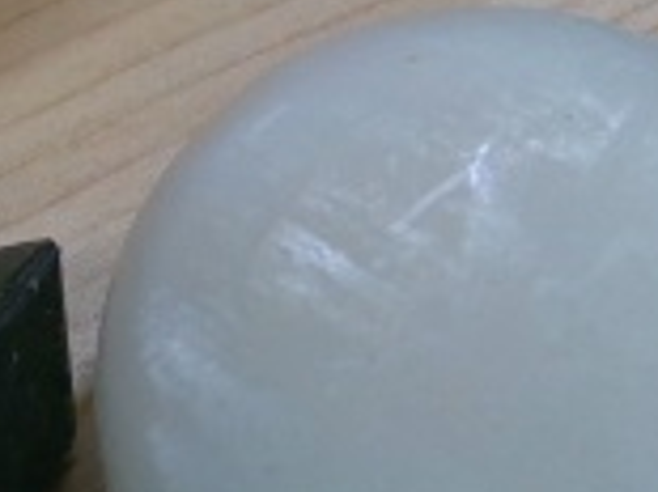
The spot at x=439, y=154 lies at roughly 0.07 metres from the camera.
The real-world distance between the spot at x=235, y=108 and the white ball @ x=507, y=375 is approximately 0.03 metres.
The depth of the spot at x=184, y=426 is 0.06 metres.
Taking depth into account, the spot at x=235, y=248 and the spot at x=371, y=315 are 0.01 metres apart.
